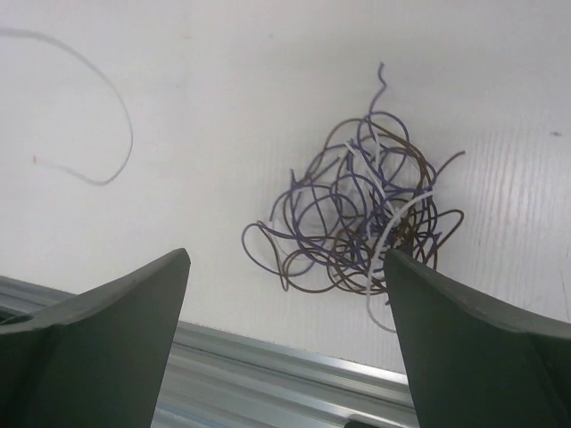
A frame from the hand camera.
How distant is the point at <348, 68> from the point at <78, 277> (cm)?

The point at <78, 277> and the point at <348, 68> sit about 36.3 centimetres from each other.

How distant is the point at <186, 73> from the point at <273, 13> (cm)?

The point at <273, 13> and the point at <186, 73> sit about 9.6 centimetres from each other.

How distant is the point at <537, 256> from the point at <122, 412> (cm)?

The point at <122, 412> and the point at <537, 256> sit about 25.4 centimetres from each other.

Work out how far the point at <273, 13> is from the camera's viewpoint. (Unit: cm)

From where the picture was taken, the point at <273, 13> is about 28.6 centimetres away.

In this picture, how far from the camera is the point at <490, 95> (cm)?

The point at <490, 95> sits 23.5 centimetres from the camera.

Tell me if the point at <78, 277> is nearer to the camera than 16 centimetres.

No

